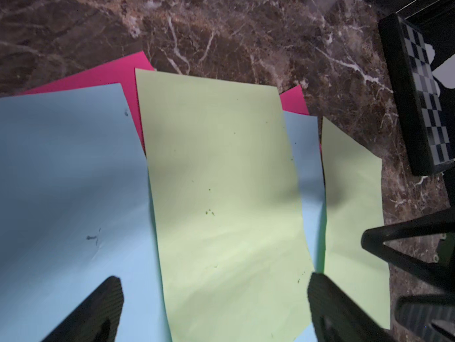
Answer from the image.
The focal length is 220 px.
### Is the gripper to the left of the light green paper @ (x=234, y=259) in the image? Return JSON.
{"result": true}

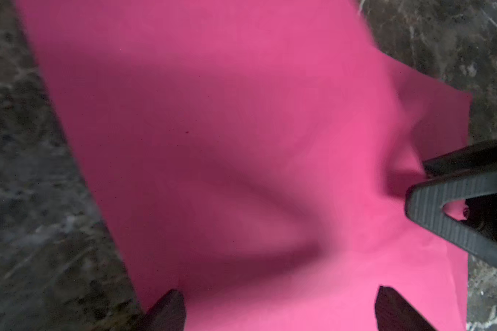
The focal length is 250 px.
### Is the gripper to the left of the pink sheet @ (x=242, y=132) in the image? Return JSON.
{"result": false}

